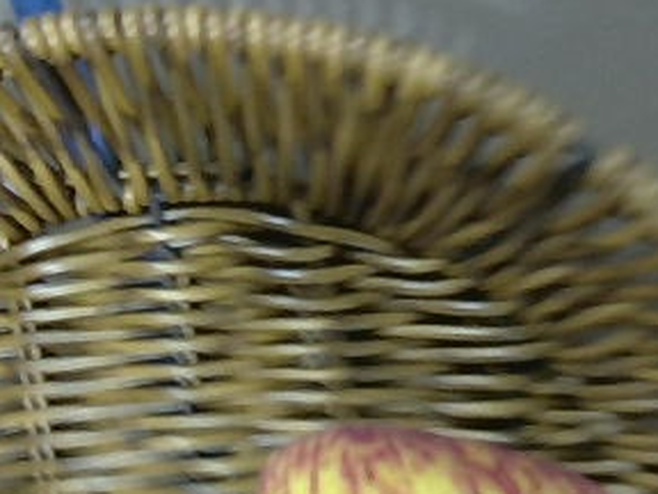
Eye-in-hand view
Q1. What's the camera's distance to the spot at pixel [421, 335]? (in cm) Number only.
A1. 22.1

Q2. Let me know whether the spot at pixel [451, 341] is farther from the camera than 48 cm. (yes/no)
A2. no

Q3. Find the distance between the spot at pixel [30, 197] and the camera. (in cm) Number only.
A3. 21.0

Q4. distance camera the spot at pixel [348, 364]
(in cm) Number only.
A4. 22.5

